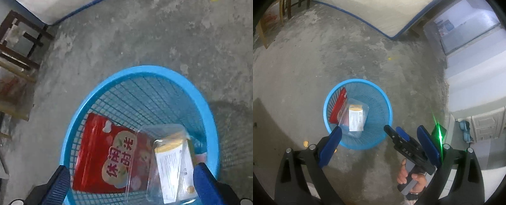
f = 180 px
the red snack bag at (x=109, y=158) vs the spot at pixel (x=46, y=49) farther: The spot at pixel (x=46, y=49)
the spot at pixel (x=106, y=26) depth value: 844 millimetres
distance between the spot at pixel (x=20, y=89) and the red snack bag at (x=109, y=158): 1377 millimetres
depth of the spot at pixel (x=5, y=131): 1345 millimetres
